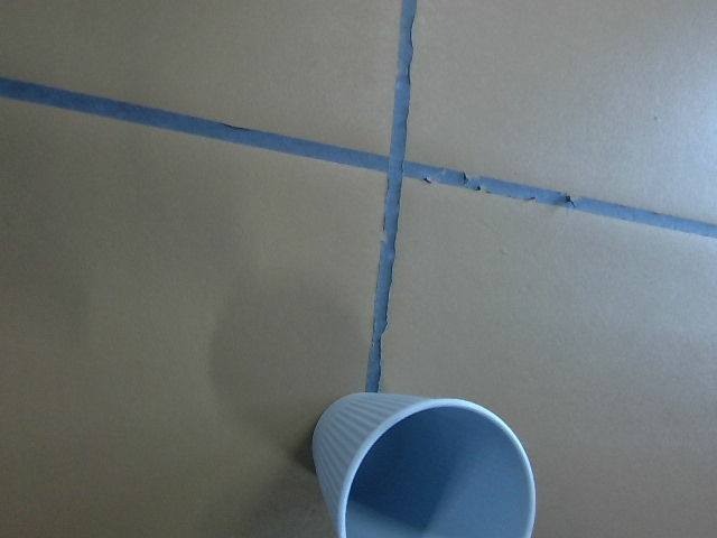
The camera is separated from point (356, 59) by 0.313 metres.
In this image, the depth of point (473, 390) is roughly 0.324 metres.
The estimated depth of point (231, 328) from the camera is 0.283 metres.
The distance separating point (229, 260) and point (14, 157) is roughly 0.115 metres.
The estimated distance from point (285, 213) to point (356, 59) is 0.104 metres.
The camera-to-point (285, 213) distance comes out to 0.295 metres.
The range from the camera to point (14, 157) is 0.256 metres.
